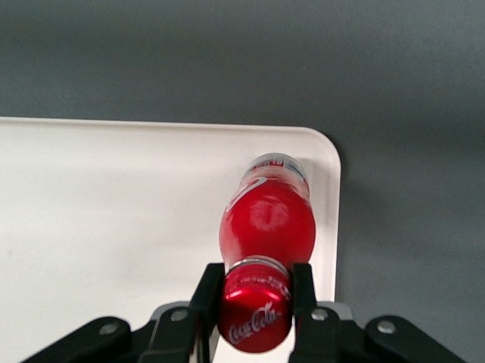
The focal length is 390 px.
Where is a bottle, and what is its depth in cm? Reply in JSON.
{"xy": [267, 225], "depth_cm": 17.4}
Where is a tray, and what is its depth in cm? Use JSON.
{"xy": [87, 220], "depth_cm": 35.6}
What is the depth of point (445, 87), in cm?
33.3
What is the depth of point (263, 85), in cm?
34.3
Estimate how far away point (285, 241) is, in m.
0.170
